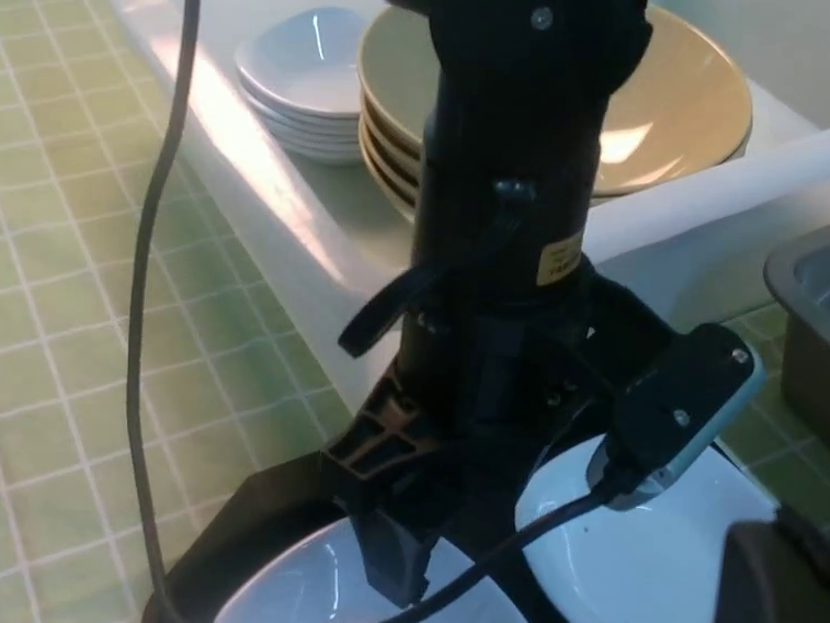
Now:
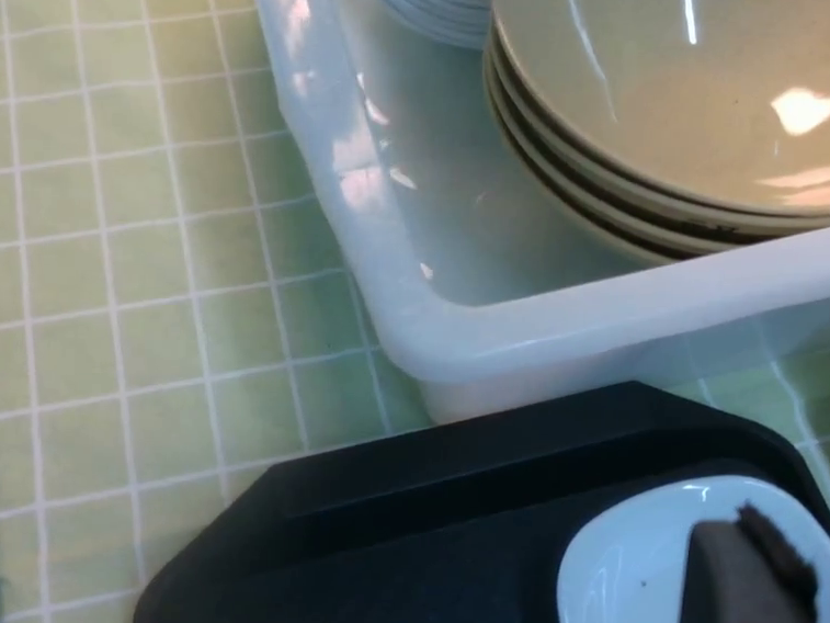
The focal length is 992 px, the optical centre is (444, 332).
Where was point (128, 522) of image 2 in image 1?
[111, 565]
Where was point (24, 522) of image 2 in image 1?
[11, 582]
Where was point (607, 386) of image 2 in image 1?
hidden
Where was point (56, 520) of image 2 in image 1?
[41, 575]
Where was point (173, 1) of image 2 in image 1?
[76, 162]
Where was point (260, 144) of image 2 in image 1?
[175, 255]
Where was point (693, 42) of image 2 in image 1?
hidden
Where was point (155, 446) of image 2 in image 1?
[124, 500]
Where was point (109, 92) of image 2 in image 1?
[29, 235]
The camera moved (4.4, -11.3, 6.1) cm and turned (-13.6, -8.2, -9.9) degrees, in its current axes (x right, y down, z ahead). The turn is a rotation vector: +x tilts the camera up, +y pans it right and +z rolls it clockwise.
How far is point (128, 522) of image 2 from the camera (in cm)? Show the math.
In image 1: (111, 565)
Lens distortion: small
Corrected for the turn = (111, 565) rotated by (13.6, 8.2, 9.9) degrees = (255, 277)
Shift in y = 277 - 522 = -245 px
Pixels from centre = 277 - 332 = -55 px
Depth = (focal length * move down - pixels from centre * move ahead) / shift = (992 * (-11.3) - (-55) * 6.1) / (-245) = (-11209.6 - (-335.5)) / (-245) = -10874.1 / (-245) = 44.4 cm
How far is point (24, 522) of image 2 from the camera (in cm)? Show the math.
In image 1: (11, 582)
Lens distortion: small
Corrected for the turn = (11, 582) rotated by (13.6, 8.2, 9.9) degrees = (165, 276)
Shift in y = 276 - 522 = -246 px
Pixels from centre = 276 - 332 = -56 px
Depth = (focal length * move down - pixels from centre * move ahead) / shift = (992 * (-11.3) - (-56) * 6.1) / (-246) = (-11209.6 - (-341.6)) / (-246) = -10868 / (-246) = 44.2 cm
